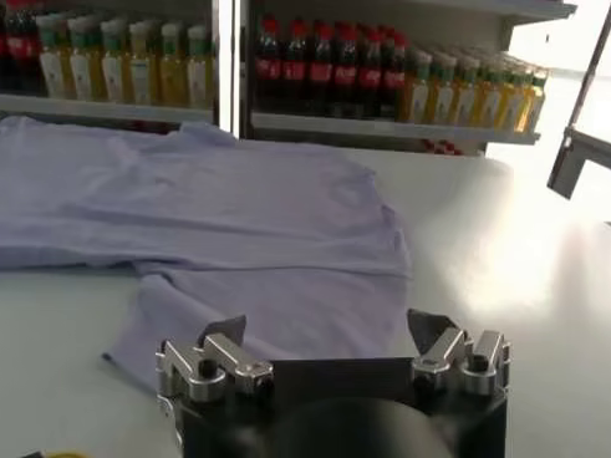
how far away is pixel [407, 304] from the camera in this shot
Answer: 313 millimetres.
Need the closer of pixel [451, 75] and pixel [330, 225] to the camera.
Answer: Pixel [330, 225].
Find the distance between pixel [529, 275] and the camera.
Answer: 363 millimetres.
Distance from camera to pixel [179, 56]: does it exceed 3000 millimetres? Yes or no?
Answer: No.
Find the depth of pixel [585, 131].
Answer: 1037 millimetres.
